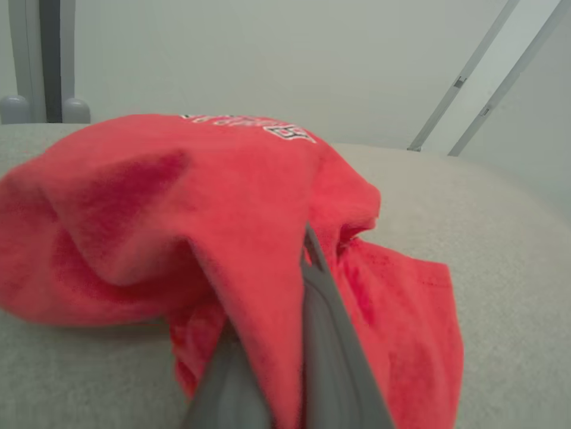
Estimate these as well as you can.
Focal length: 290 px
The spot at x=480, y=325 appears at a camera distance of 189 mm.
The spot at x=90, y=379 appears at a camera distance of 105 mm.
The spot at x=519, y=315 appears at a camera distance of 213 mm.
